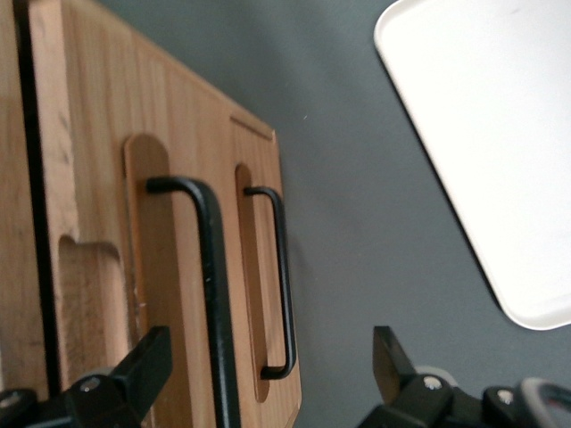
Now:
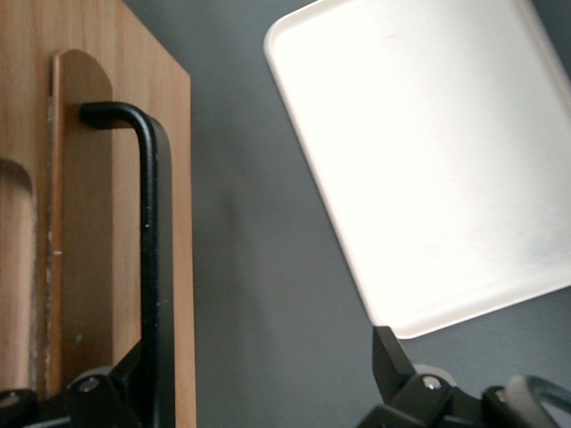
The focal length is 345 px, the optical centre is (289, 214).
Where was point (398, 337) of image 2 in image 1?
[532, 327]
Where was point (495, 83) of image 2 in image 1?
out of view
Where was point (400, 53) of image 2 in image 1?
[525, 31]
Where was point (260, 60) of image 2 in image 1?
[367, 53]
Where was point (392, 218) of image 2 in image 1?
[520, 206]
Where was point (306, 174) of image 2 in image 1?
[424, 167]
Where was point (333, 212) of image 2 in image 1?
[455, 204]
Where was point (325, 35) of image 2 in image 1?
[437, 20]
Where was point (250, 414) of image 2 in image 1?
[378, 401]
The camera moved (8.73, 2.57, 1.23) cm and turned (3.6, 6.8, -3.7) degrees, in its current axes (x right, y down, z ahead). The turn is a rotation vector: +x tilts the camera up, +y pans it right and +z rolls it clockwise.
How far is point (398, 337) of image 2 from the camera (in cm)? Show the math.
In image 1: (532, 327)
Lens distortion: small
Corrected for the turn = (532, 327) rotated by (-3.6, -6.8, 3.7) degrees = (472, 356)
Disparity in x = 472 - 398 = 74 px
Pixels from centre = 472 - 289 = 183 px
Depth = (focal length * move right - pixels from centre * move ahead) / disparity = (345 * 8.73 - 183 * 1.23) / 74 = (3011.85 - 225.09) / 74 = 2786.76 / 74 = 37.7 cm
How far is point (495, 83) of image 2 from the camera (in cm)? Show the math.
In image 1: out of view, so can't triangulate
Depth: about 36.0 cm
